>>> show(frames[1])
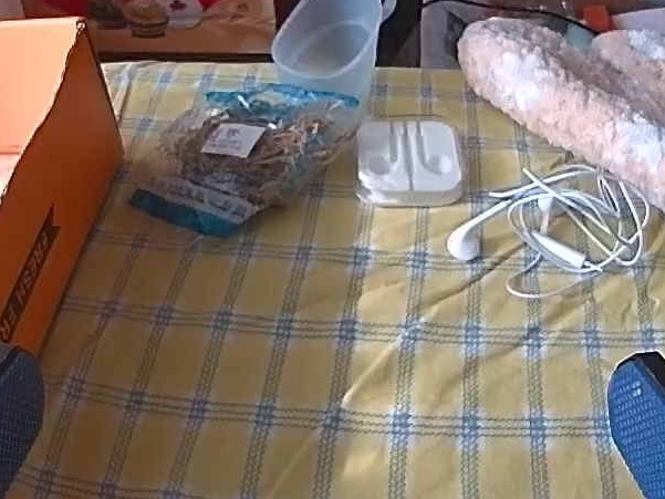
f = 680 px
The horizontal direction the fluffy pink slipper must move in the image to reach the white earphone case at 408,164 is left.
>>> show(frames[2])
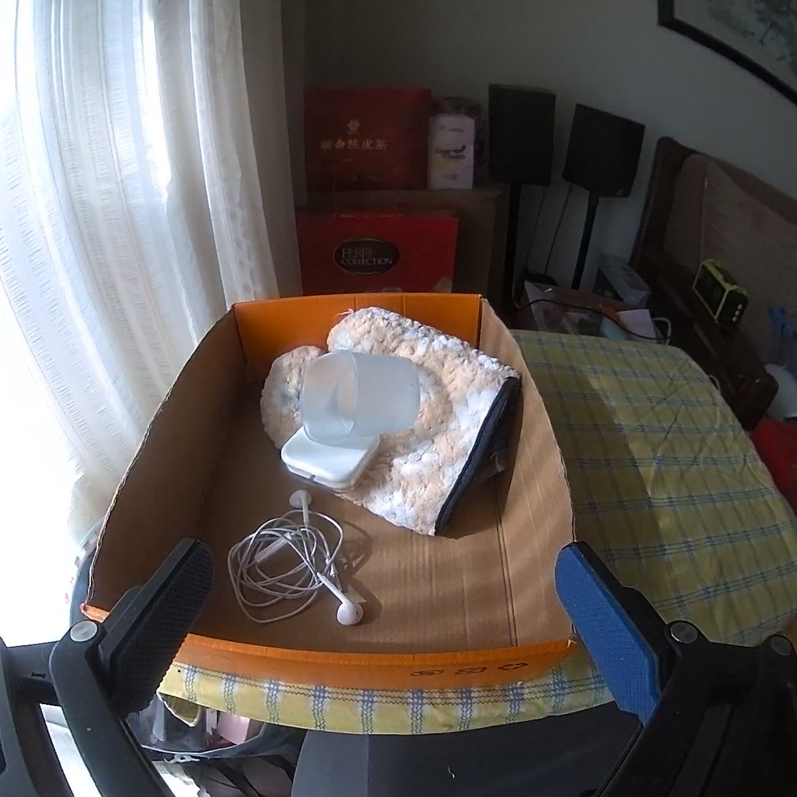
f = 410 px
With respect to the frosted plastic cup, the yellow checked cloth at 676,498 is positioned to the right in the frame.
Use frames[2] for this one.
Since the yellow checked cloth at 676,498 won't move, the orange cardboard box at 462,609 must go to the right in the image to meet it.
